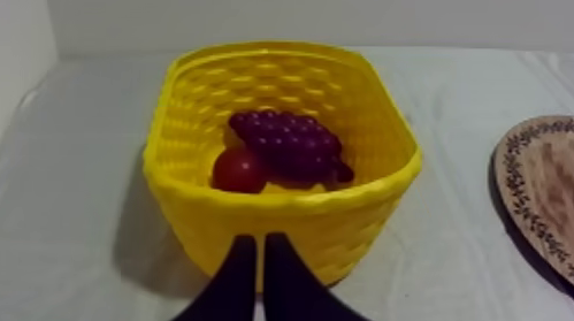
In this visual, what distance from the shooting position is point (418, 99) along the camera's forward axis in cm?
55.3

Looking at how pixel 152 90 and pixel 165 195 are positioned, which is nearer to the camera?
pixel 165 195

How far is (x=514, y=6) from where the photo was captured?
0.651m

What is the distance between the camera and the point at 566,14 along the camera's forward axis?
652 millimetres

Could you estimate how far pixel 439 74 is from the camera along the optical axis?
61.0 cm

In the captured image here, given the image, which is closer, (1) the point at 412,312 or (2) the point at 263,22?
(1) the point at 412,312

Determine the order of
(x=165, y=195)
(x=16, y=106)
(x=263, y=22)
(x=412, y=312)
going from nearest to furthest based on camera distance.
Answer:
1. (x=165, y=195)
2. (x=412, y=312)
3. (x=16, y=106)
4. (x=263, y=22)

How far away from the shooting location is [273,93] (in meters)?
0.455

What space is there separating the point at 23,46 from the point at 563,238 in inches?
28.25

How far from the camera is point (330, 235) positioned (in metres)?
0.274

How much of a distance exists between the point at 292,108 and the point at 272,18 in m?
0.267

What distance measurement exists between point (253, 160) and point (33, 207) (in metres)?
0.236

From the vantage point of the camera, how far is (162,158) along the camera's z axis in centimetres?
31.5

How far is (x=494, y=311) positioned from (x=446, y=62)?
1.434 ft

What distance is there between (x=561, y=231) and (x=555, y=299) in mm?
78

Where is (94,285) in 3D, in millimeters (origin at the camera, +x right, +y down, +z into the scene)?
(-156, 105, 331)

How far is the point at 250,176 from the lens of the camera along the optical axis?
1.273ft

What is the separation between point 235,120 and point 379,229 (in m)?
0.201

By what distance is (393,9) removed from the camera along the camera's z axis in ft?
2.167

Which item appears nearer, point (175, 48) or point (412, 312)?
point (412, 312)

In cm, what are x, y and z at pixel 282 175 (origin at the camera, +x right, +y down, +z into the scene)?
(-0.4, 1.4, 41.3)

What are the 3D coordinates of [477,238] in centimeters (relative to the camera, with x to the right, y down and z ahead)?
(16.9, 6.9, 36.4)

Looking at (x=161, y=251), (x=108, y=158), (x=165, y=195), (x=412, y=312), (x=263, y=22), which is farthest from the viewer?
(x=263, y=22)
